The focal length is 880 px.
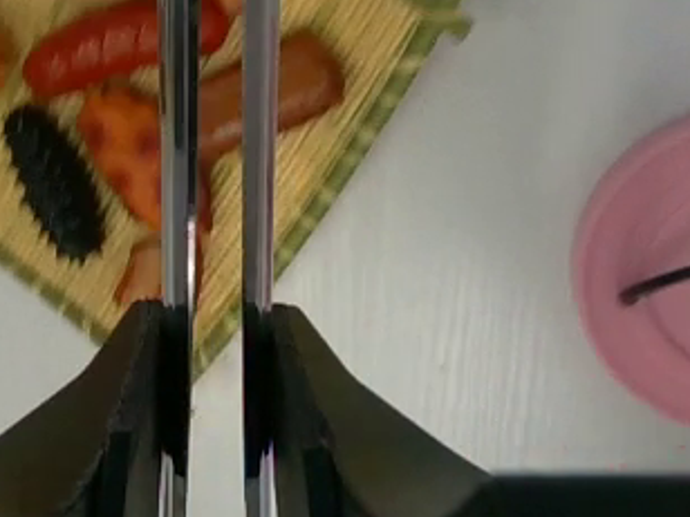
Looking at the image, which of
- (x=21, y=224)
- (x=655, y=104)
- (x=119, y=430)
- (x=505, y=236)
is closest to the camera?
(x=119, y=430)

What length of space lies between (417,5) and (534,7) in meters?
0.047

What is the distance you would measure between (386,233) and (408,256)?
13mm

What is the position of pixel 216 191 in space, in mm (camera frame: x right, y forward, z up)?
(-55, 369, 29)

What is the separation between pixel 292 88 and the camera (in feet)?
1.113

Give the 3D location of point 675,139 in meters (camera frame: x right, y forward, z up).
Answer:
(0.117, 0.328, 0.043)

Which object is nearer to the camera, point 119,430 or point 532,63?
point 119,430

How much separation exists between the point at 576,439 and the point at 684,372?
0.055 meters

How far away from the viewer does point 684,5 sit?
1.084ft

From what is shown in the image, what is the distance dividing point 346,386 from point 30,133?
11.77 inches

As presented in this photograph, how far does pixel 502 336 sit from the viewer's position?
37.4 cm

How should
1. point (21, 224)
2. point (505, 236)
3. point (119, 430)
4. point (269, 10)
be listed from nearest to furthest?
point (119, 430), point (269, 10), point (505, 236), point (21, 224)

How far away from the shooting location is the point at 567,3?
33.6 cm

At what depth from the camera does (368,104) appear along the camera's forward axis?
0.347m

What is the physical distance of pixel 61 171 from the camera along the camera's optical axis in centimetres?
36.6

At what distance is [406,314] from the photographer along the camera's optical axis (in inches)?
14.86

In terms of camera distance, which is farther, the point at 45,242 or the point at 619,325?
the point at 45,242

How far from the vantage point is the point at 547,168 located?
1.158 ft

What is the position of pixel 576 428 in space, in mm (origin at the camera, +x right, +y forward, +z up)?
(94, 380, -69)

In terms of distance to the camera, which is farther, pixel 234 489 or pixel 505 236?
pixel 234 489

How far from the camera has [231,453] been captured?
16.09 inches

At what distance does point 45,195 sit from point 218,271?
3.20 inches

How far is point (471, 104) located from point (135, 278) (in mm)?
158
